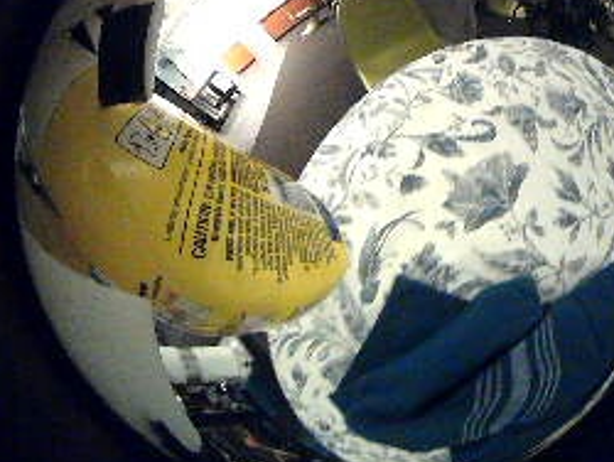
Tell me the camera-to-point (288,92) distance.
1.98 metres
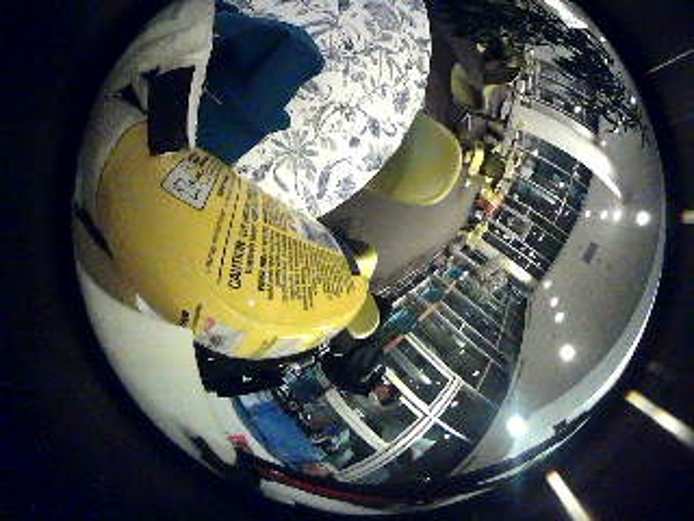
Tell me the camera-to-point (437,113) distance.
1.70 metres
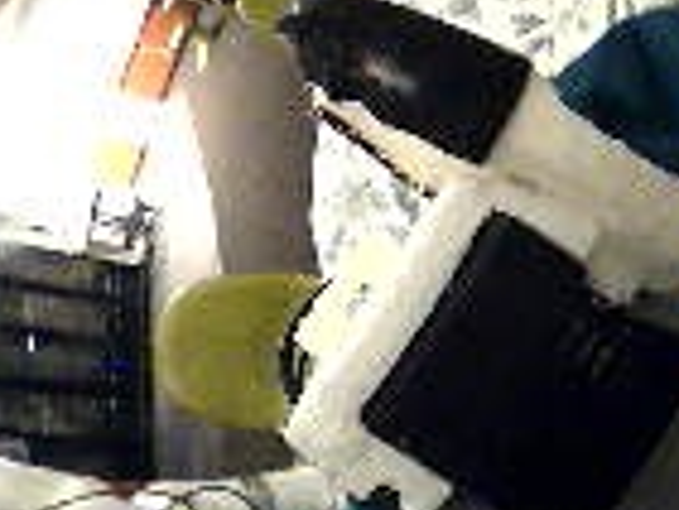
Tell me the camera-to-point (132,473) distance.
2.95 metres
